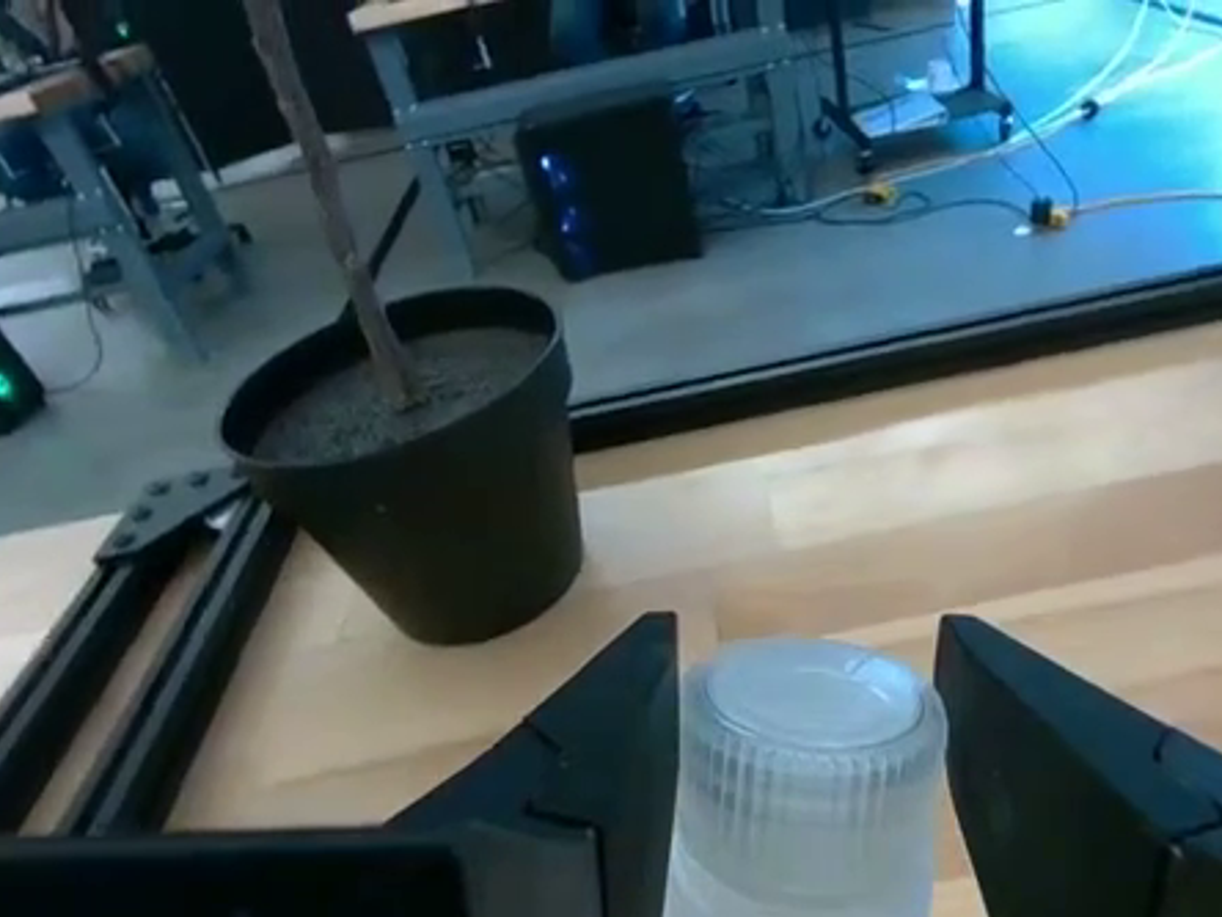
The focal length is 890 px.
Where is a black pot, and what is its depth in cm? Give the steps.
Pixel: (441, 513)
Endpoints: (295, 521), (565, 427)
Apparent size = sqrt((565 - 295)**2 + (521 - 427)**2) = 286 px
True size ~ 9.4 cm
Depth = focal length * true size / apparent size = 890 * 9.4 / 286 = 29.3 cm
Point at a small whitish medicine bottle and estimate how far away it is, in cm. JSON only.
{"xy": [813, 720], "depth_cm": 9.9}
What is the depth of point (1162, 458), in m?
0.353
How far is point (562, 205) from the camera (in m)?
2.759
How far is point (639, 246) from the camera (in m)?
2.878
